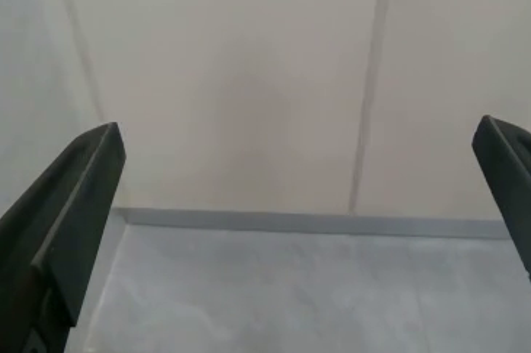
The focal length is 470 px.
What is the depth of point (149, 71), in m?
0.65
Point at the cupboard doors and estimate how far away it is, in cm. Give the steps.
Location: (237, 50)
Endpoints: (90, 51), (368, 51)
Size in pixels = 368 - 90 = 278 px
True size ~ 37.2 cm
Distance from the camera = focal length * true size / size in pixels = 470 * 37.2 / 278 = 62.9 cm
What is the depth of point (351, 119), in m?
0.69
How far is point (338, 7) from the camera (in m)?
0.58
